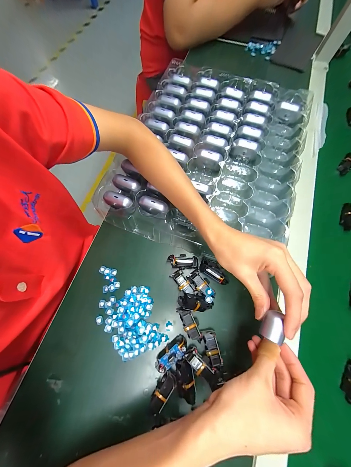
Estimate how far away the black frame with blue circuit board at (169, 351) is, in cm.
25.8
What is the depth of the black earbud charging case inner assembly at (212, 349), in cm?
26.5
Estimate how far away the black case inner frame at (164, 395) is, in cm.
24.5
